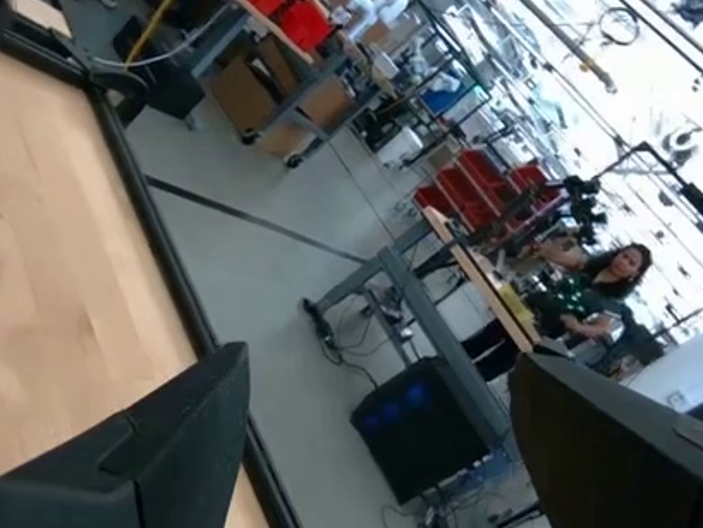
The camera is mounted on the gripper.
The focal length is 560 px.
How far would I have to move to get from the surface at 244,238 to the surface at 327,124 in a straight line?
Roughly 1.43 metres in a straight line.
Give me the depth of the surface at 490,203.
Depth: 4.01 metres.
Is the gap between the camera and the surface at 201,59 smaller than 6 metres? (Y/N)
Y.
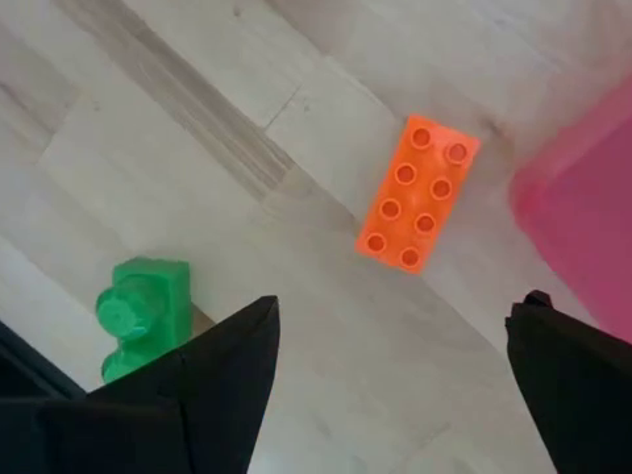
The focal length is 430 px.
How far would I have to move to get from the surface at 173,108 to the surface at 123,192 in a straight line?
Roughly 0.05 metres in a straight line.
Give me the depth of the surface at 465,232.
Depth: 0.20 metres.
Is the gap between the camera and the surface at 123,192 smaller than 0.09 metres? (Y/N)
N.
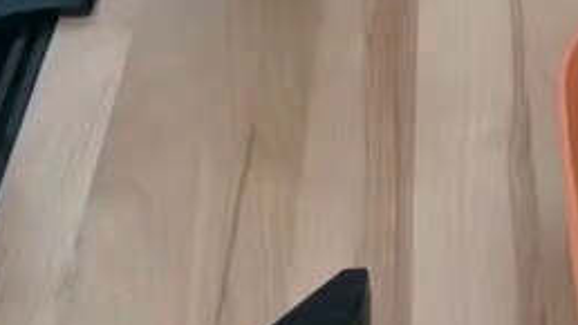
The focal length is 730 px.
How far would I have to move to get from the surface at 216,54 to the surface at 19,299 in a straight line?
Roughly 0.13 metres in a straight line.
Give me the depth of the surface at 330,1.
Depth: 0.35 metres.
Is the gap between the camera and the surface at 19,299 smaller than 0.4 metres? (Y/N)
Y.
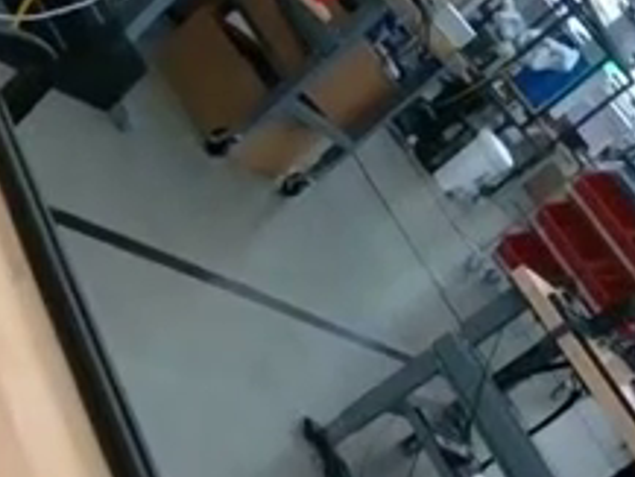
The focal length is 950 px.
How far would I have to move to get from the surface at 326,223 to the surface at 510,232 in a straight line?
Roughly 0.87 metres in a straight line.
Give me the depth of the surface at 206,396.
Depth: 2.56 metres.
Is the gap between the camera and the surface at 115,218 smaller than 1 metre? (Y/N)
N.
